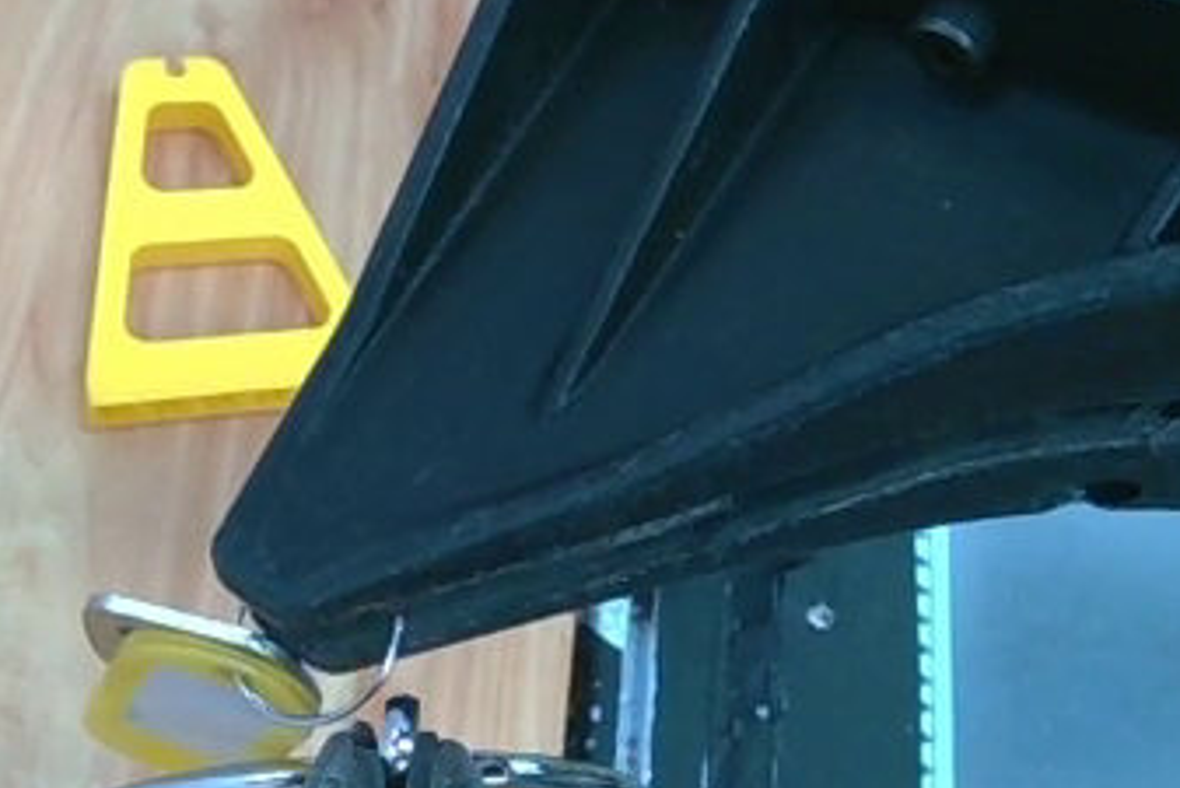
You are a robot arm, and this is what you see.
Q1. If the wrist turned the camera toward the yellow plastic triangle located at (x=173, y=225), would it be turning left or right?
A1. left

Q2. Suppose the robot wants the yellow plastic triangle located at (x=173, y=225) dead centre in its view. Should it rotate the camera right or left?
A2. left

